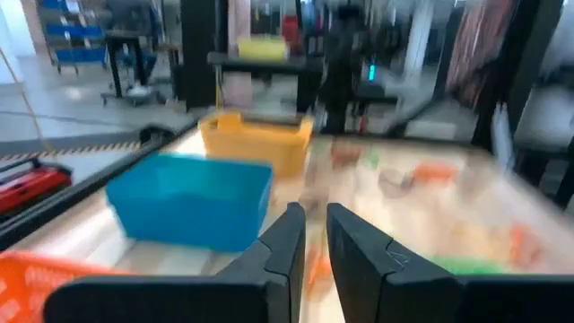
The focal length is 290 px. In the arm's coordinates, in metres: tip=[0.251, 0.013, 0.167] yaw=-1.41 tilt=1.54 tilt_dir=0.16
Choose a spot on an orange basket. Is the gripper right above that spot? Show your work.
Orange basket: pixel (32, 274)
Where the gripper would land: below the picture
Gap right in the picture ≈ -0.221 m
Gap up in the picture ≈ 0.099 m
Picture right, in the arm's axes = (cos(yaw), sin(yaw)) = (cos(-1.41), sin(-1.41)) = (0.160, -0.987)
Picture up, in the arm's axes = (-sin(yaw), cos(yaw)) = (0.987, 0.160)
Move = gap right * picture right + gap up * picture up = -0.221 * (0.160, -0.987) + 0.099 * (0.987, 0.160) = (0.062, 0.234) m
Goal = tip + move = (0.251, 0.013) + (0.062, 0.234) = (0.313, 0.247) m
Length of the move = sqrt(0.062^2 + 0.234^2) = 0.242 m
Lined up (within 0.02 m)? 0.242 >= 0.02, so no
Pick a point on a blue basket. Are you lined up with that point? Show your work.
Blue basket: pixel (204, 212)
Where the gripper would land: below the picture
Gap right in the picture ≈ -0.096 m
Gap up in the picture ≈ 0.181 m
Picture right, in the arm's axes = (cos(yaw), sin(yaw)) = (cos(-1.41), sin(-1.41)) = (0.160, -0.987)
Picture up, in the arm's axes = (-sin(yaw), cos(yaw)) = (0.987, 0.160)
Move = gap right * picture right + gap up * picture up = -0.096 * (0.160, -0.987) + 0.181 * (0.987, 0.160) = (0.163, 0.124) m
Goal = tip + move = (0.251, 0.013) + (0.163, 0.124) = (0.414, 0.137) m
Length of the move = sqrt(0.163^2 + 0.124^2) = 0.205 m
Lined up (within 0.02 m)? 0.205 >= 0.02, so no
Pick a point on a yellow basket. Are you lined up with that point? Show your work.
Yellow basket: pixel (239, 140)
Where the gripper would land: below the picture
Gap right in the picture ≈ -0.092 m
Gap up in the picture ≈ 0.390 m
Picture right, in the arm's axes = (cos(yaw), sin(yaw)) = (cos(-1.41), sin(-1.41)) = (0.160, -0.987)
Picture up, in the arm's axes = (-sin(yaw), cos(yaw)) = (0.987, 0.160)
Move = gap right * picture right + gap up * picture up = -0.092 * (0.160, -0.987) + 0.390 * (0.987, 0.160) = (0.370, 0.153) m
Goal = tip + move = (0.251, 0.013) + (0.370, 0.153) = (0.621, 0.166) m
Length of the move = sqrt(0.370^2 + 0.153^2) = 0.400 m
Lined up (within 0.02 m)? 0.400 >= 0.02, so no
